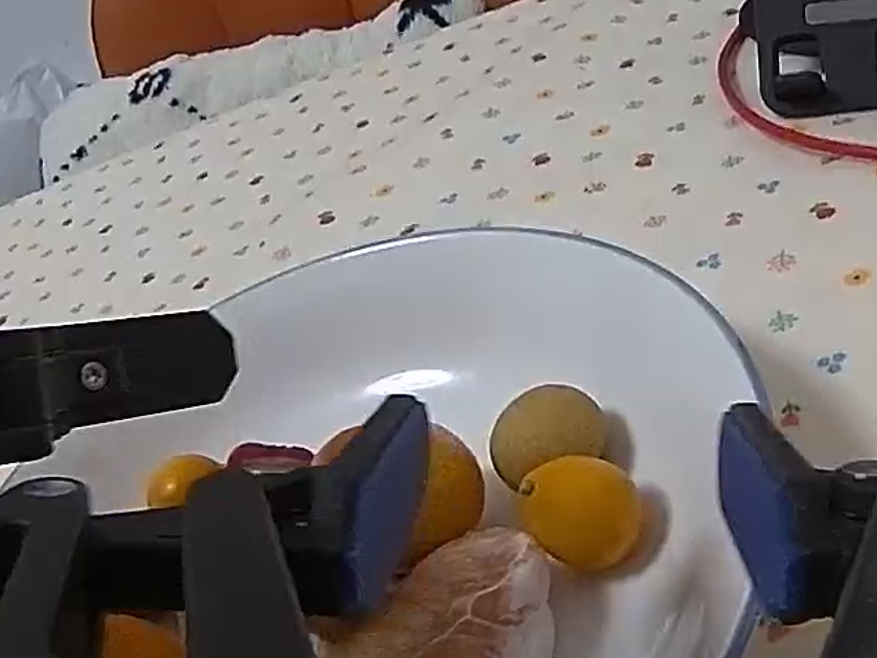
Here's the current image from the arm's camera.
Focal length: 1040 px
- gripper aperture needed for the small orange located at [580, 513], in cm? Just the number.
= 2.6
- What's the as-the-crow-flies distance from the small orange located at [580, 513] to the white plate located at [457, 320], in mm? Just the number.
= 86
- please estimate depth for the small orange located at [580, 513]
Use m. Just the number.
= 0.200
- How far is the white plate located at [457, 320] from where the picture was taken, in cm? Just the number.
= 27.5
